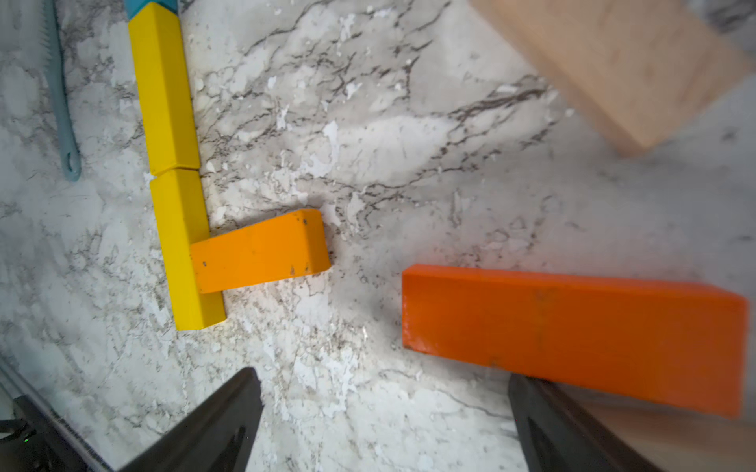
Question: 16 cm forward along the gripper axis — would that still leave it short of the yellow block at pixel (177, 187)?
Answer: No

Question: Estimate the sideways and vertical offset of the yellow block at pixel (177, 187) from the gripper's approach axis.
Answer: It's 12.2 cm to the left and 4.1 cm up.

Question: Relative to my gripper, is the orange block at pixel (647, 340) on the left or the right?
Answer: Pretty sure it's right.

